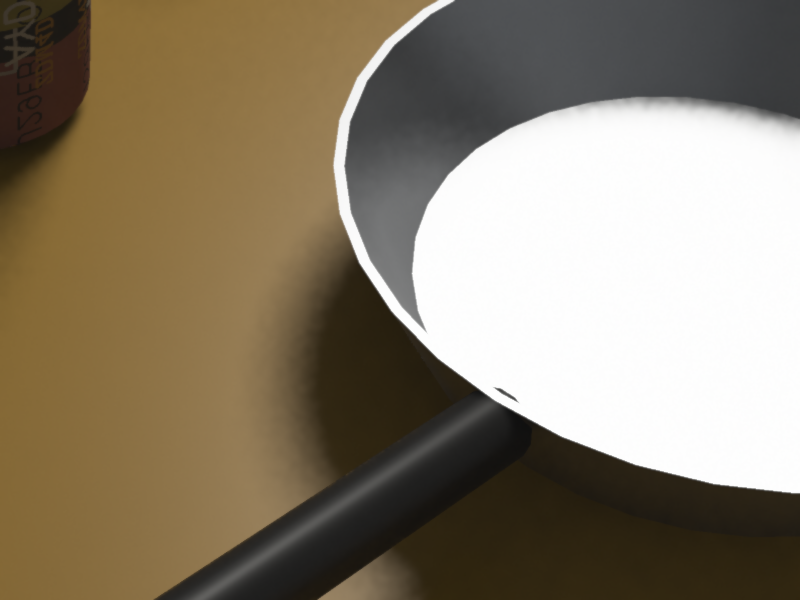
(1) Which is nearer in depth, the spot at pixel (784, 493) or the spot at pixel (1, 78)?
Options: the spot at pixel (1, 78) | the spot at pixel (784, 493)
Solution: the spot at pixel (784, 493)
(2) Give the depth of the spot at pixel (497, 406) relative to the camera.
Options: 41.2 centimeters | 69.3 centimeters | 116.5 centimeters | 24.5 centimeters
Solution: 69.3 centimeters
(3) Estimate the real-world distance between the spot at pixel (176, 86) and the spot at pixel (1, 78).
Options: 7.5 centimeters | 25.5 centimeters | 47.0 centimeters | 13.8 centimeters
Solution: 7.5 centimeters
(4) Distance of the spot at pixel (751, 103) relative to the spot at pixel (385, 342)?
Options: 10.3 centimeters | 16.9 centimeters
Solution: 16.9 centimeters
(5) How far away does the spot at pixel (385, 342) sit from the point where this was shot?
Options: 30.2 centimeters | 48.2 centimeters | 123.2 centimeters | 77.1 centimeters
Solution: 77.1 centimeters
